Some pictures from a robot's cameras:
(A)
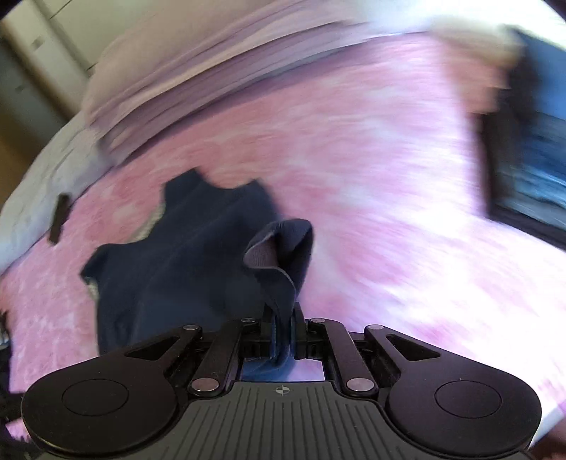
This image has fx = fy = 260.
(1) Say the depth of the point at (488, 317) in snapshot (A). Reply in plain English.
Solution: Depth: 22.5 centimeters.
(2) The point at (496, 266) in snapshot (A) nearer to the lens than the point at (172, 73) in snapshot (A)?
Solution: Yes
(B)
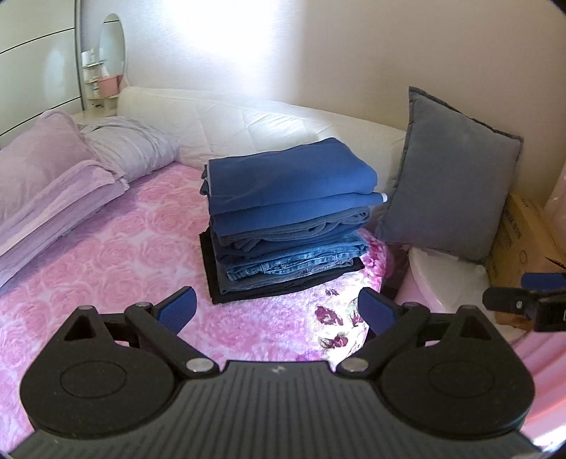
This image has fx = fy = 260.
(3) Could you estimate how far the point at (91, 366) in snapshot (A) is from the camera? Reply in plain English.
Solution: 5.5 centimeters.
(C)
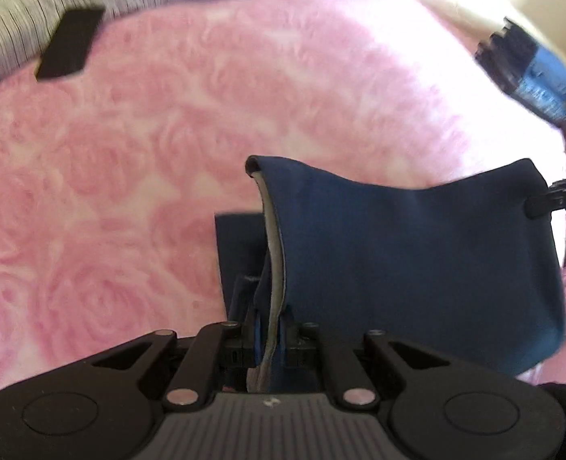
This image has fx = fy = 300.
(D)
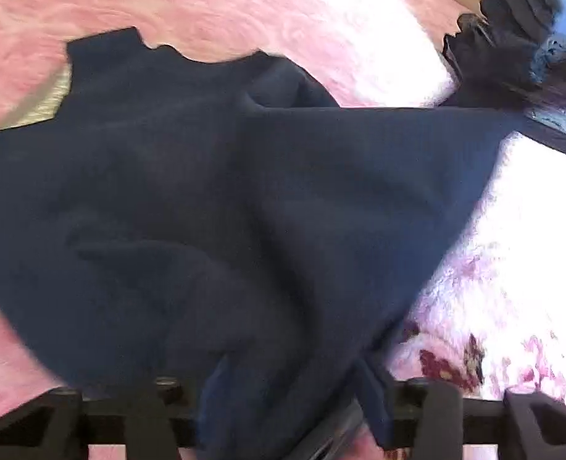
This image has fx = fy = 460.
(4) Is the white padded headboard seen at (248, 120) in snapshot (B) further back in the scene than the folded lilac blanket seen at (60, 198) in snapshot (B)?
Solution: Yes
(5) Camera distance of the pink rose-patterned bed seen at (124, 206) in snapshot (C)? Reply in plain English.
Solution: Depth: 18.6 centimeters.
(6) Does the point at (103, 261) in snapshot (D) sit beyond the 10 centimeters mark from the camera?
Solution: Yes
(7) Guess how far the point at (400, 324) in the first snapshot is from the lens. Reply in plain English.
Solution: It's roughly 26.2 centimeters from the lens.
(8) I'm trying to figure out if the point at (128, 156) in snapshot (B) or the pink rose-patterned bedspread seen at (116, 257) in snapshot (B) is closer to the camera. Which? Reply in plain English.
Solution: The pink rose-patterned bedspread seen at (116, 257) in snapshot (B), it seems.
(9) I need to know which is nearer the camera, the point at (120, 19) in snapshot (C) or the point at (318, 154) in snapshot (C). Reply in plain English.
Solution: It's the point at (318, 154) in snapshot (C).
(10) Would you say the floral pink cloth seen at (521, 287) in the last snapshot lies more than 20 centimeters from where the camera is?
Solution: Yes
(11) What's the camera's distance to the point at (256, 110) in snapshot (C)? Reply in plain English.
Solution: Close to 24.6 centimeters.
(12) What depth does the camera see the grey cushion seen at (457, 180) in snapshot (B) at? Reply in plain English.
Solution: The camera is 58.1 centimeters from the grey cushion seen at (457, 180) in snapshot (B).
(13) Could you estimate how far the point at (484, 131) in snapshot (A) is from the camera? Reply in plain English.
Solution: 28.3 centimeters.
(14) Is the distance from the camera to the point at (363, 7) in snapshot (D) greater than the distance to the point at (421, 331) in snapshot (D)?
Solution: Yes
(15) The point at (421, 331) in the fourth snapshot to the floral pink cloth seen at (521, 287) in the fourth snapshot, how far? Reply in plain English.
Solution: Close to 13.6 centimeters.
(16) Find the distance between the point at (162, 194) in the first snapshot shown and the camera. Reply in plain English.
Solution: About 47.8 centimeters from the camera.
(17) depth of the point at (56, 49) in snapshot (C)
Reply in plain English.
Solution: I'd estimate 24.0 centimeters.
